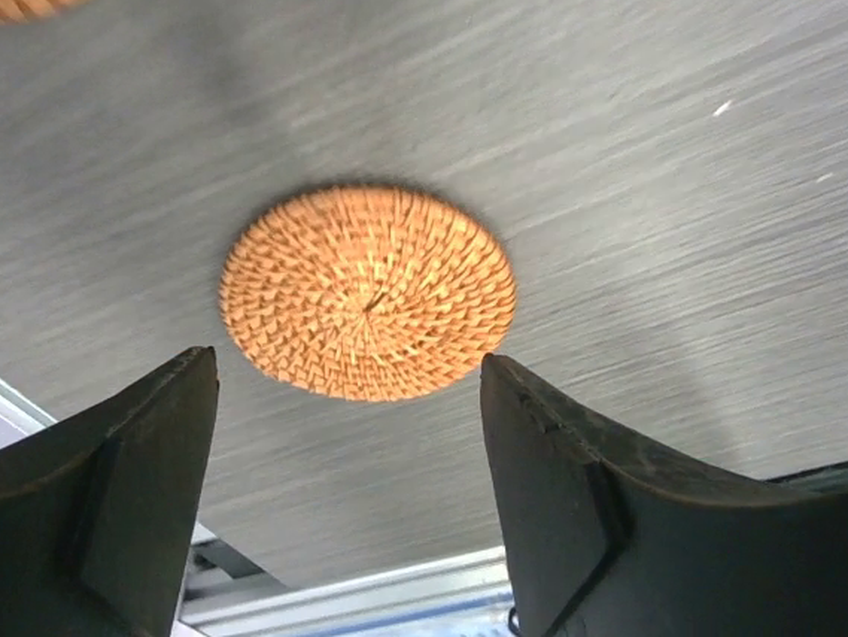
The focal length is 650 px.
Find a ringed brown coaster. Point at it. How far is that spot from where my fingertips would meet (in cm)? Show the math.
Where the fingertips would meet: pixel (346, 360), depth ≈ 14.9 cm
Ringed brown coaster: pixel (368, 282), depth ≈ 21.5 cm
Forward = object depth - fingertip depth = 21.5 - 14.9 = 6.6 cm
Right of the fingertips ≈ 0.6 cm
Down from the fingertips ≈ -1.8 cm
Total distance = sqrt(forward^2 + right^2 + down^2) = sqrt(6.6^2 + 0.6^2 + (-1.8)^2) = 6.9 cm
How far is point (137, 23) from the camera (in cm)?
16.1
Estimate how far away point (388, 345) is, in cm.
23.6
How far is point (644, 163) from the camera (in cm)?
18.9
